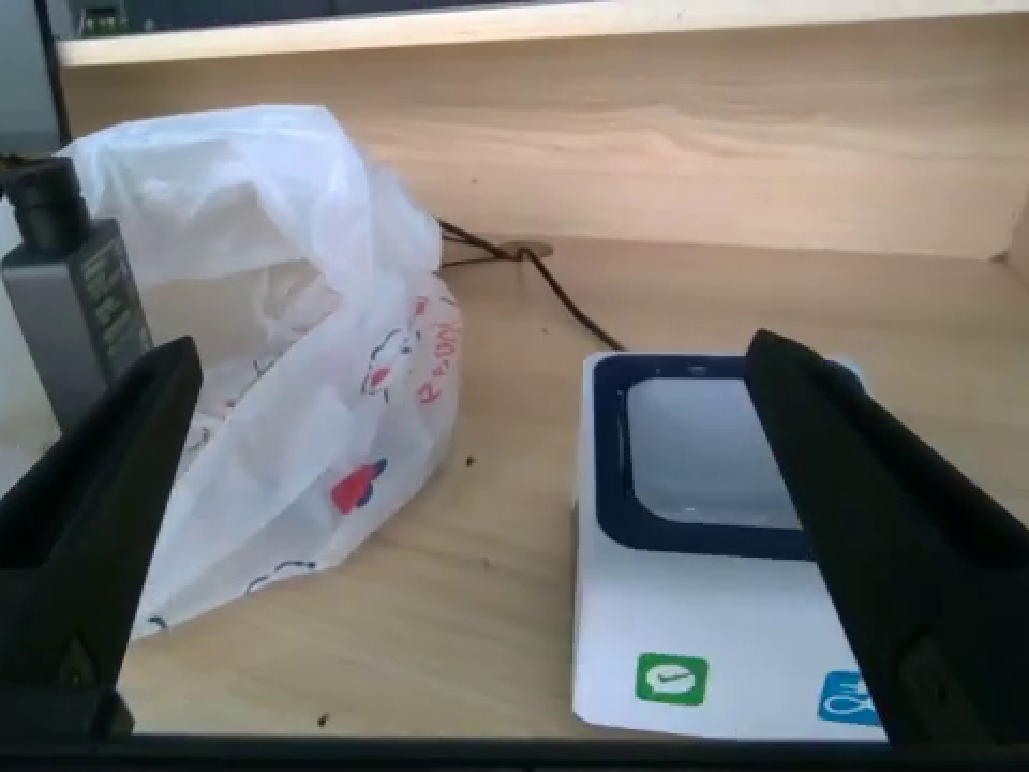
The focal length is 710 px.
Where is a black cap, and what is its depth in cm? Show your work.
Position in the image: (48, 202)
Opposite edges: (33, 162), (67, 252)
Size in the image = sqrt((67 - 33)^2 + (252 - 162)^2) = 96 px
Physical size ≈ 4.4 cm
Distance from the camera = focal length * physical size / size in the image = 710 * 4.4 / 96 = 32.5 cm
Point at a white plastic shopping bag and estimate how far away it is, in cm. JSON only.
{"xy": [365, 408], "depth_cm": 29.8}
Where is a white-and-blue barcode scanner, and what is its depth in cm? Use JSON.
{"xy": [719, 535], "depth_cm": 19.5}
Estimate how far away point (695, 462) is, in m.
0.22
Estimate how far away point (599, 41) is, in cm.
51.6
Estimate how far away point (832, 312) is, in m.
0.44
